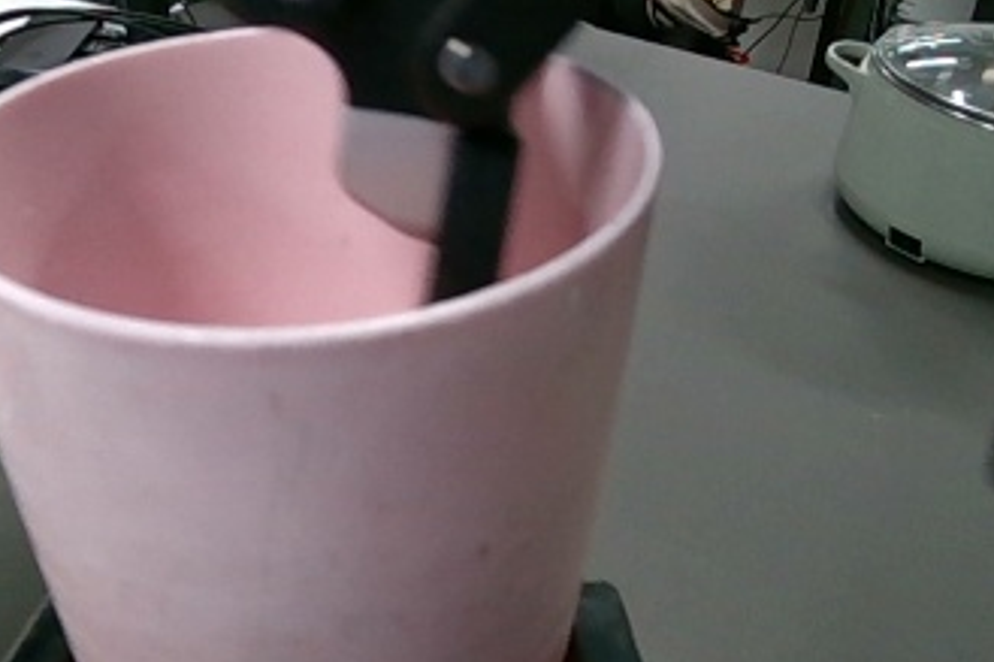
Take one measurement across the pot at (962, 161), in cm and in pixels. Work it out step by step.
True span ≈ 20.7 cm
Opposite edges: (944, 24), (978, 272)
Span in pixels = √((978 - 944)² + (272 - 24)²) = 250 px
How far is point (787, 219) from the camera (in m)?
0.984
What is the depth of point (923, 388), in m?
0.796
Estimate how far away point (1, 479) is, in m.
0.649
